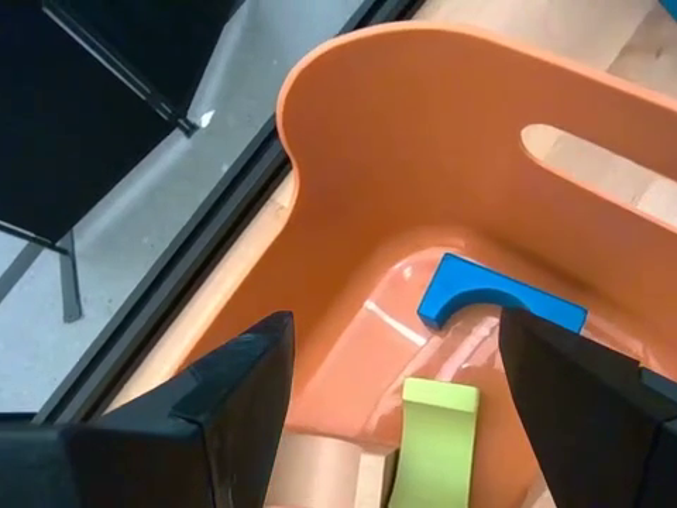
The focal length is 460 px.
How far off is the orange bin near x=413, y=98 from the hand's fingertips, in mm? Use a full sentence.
The orange bin near x=413, y=98 is located 78 millimeters from the end effector's fingertips.
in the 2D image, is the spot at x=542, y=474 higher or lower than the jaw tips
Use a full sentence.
In the 2D image, the spot at x=542, y=474 appears lower than the jaw tips.
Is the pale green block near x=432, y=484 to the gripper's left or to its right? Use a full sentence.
The side of the gripper that the pale green block near x=432, y=484 is on is the right.
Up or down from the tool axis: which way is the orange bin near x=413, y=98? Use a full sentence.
In gripper coordinates, pointing straight at the orange bin near x=413, y=98 requires the gripper to move up.
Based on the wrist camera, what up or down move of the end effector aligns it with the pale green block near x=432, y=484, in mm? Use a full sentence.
In the end effector frame, the vertical misalignment between the approach axis and the pale green block near x=432, y=484 is 88 millimeters down.
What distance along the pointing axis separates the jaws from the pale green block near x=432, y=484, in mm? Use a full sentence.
Only counting the approach direction, the pale green block near x=432, y=484 is forward of the fingertip plane by 40 millimeters.
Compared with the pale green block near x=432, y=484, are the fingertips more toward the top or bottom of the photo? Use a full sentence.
The fingertips are nearer the top of the photo than the pale green block near x=432, y=484.
